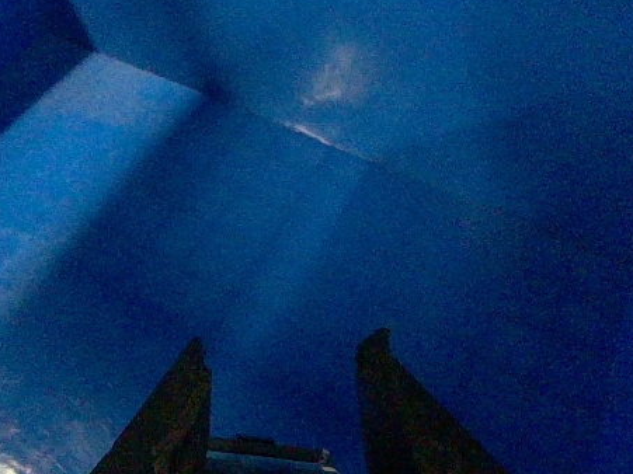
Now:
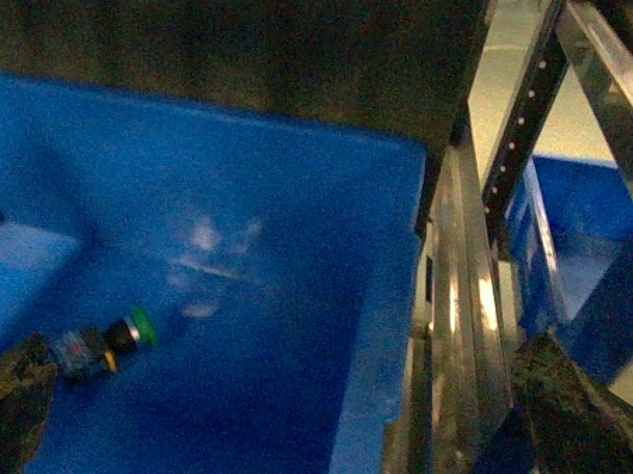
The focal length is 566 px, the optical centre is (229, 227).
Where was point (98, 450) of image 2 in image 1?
hidden
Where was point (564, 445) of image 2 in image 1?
on the gripper
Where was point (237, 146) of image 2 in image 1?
out of view
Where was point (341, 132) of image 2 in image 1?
out of view
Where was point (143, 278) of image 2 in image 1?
[287, 161]
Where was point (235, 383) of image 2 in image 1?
[424, 358]
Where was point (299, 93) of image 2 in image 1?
out of view
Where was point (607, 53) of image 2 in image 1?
out of view
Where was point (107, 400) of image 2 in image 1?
[228, 354]
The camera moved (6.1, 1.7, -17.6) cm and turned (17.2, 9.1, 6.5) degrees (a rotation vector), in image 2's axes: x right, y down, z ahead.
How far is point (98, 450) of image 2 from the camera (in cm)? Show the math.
Match in image 1: hidden, so can't triangulate
Estimated depth: about 39.8 cm
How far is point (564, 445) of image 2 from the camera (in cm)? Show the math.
Match in image 1: it moves with the camera, so can't triangulate
Estimated depth: about 8.4 cm
